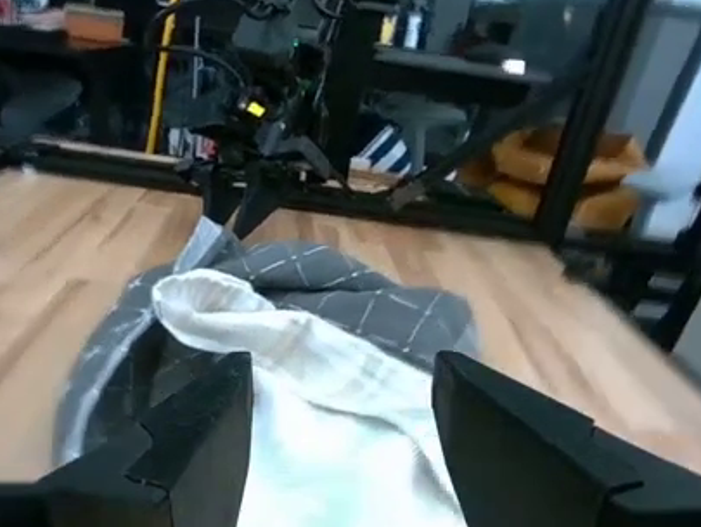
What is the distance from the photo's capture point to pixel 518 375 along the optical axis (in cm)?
45.1

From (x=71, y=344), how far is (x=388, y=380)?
0.224 m

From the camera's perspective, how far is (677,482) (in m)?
0.062

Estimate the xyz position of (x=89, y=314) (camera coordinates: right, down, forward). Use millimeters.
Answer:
(-201, 39, 409)

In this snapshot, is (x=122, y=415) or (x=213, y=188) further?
(x=213, y=188)

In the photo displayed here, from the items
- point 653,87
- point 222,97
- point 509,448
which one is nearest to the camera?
point 509,448

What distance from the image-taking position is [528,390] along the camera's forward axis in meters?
0.085

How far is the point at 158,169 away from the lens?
0.761 metres

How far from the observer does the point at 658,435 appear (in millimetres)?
416

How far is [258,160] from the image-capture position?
1.835 ft

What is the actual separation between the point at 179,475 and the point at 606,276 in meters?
0.739

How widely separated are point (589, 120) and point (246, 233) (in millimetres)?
497

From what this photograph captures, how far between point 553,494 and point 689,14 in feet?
5.956

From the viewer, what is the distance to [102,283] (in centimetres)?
45.8

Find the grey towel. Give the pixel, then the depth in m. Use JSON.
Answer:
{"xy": [360, 293], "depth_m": 0.412}

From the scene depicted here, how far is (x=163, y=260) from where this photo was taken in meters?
0.519

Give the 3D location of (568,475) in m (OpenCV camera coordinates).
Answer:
(0.024, 0.023, 0.064)

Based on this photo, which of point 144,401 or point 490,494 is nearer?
point 490,494

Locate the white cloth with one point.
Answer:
(308,380)
